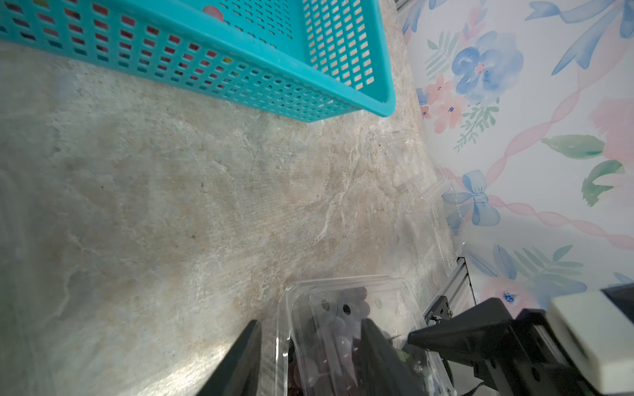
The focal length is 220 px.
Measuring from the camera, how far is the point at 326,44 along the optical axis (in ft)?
0.94

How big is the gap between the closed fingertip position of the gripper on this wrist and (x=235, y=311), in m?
0.13

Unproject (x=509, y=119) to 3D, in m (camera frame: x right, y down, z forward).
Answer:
(0.470, -0.184, 0.527)

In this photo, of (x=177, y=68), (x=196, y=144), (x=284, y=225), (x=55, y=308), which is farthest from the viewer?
(x=284, y=225)

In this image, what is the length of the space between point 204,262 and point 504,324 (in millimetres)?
228

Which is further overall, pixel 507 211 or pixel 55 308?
pixel 507 211

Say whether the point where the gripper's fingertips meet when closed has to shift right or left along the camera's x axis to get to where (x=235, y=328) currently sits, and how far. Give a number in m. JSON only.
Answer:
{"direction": "left", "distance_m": 0.067}

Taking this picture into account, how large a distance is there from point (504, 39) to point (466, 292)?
59.1 centimetres

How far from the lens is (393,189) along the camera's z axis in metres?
0.43

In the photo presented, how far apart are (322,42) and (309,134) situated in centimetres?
11.3

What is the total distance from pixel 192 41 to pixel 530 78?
2.253ft

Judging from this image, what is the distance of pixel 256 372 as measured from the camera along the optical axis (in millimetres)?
86

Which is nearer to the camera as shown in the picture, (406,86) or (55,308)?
(55,308)

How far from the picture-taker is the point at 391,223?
400mm

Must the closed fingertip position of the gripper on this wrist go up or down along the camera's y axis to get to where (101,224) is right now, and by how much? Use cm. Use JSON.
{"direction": "up", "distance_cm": 3.6}

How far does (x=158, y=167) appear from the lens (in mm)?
177

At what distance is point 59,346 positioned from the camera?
12.9cm

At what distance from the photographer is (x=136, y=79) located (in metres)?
0.18

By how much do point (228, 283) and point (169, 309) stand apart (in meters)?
0.04

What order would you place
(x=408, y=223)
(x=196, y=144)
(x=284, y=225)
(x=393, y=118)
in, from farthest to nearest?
(x=393, y=118)
(x=408, y=223)
(x=284, y=225)
(x=196, y=144)

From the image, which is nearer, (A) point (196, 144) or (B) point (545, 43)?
(A) point (196, 144)

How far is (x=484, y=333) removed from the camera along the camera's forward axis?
157 millimetres

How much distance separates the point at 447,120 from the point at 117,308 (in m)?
0.74

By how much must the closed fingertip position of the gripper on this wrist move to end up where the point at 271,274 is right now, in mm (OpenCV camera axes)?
(-42, 19, 131)

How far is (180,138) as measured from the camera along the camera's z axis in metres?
0.19

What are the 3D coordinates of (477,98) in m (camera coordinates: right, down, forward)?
(0.422, -0.247, 0.563)

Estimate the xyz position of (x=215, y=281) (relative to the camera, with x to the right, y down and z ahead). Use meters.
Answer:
(-0.083, 0.064, 0.190)
